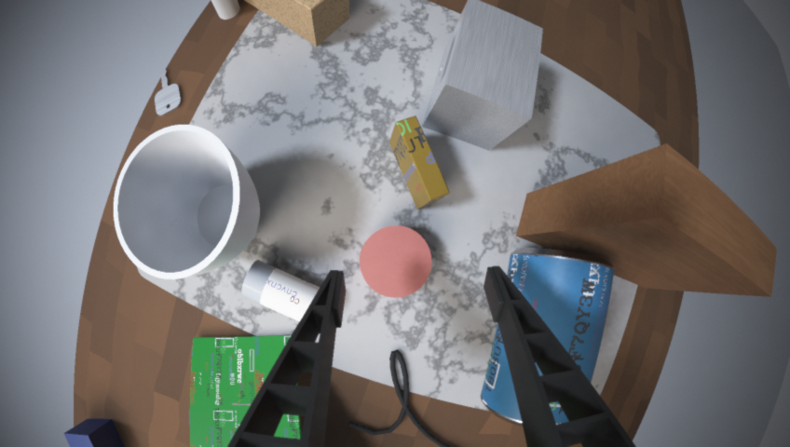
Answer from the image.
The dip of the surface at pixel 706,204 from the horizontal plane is 0°.
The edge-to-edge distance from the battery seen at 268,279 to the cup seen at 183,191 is 1 centimeter.
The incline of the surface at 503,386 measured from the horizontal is 67°.
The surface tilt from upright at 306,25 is 0°.
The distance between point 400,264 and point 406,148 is 7 centimeters.
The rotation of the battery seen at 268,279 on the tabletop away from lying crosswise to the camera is 22°.
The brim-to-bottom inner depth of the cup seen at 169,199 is 8 centimeters.
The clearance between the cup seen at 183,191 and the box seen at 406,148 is 9 centimeters.
